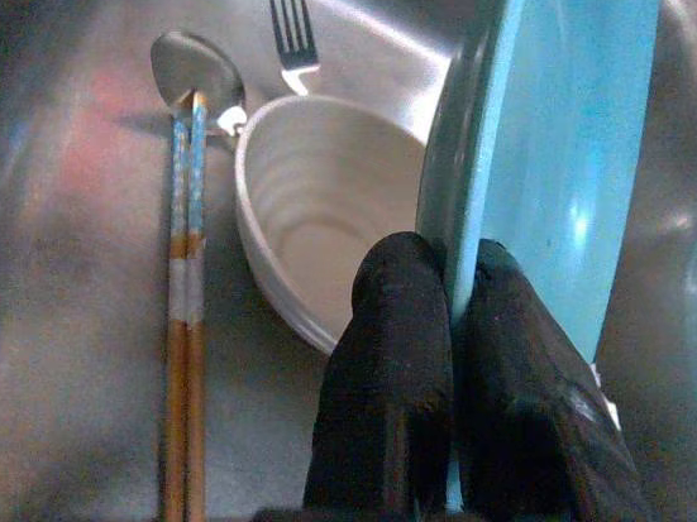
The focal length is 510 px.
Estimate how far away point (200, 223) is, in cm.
22.2
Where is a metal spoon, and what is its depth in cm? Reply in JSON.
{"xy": [197, 67], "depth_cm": 24.8}
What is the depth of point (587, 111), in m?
0.213
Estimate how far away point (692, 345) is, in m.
0.285
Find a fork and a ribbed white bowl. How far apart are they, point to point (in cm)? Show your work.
Fork: at (297, 57), depth ≈ 29.3 cm
Ribbed white bowl: at (318, 212), depth ≈ 26.8 cm
Gap across the image ≈ 9.1 cm
Depth gap = 29.3 − 26.8 = 2.5 cm
Distance = √(gap across the image² + depth gap²) = √(9.1² + 2.5²) = 9.4 cm
